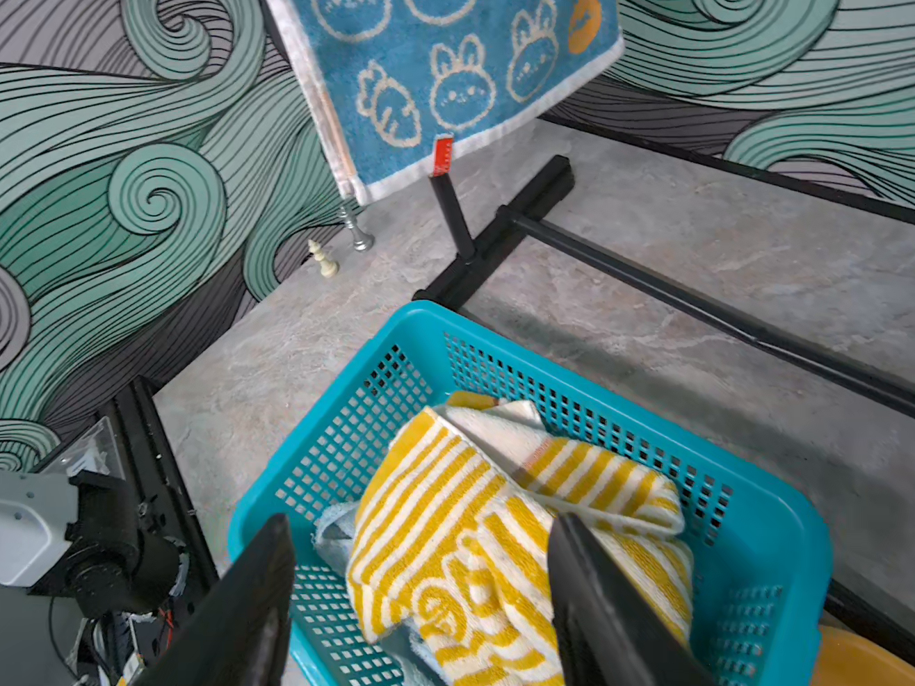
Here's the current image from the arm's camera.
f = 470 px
nearest to gripper (the teal basket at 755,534 | the striped towel at 472,485) = the striped towel
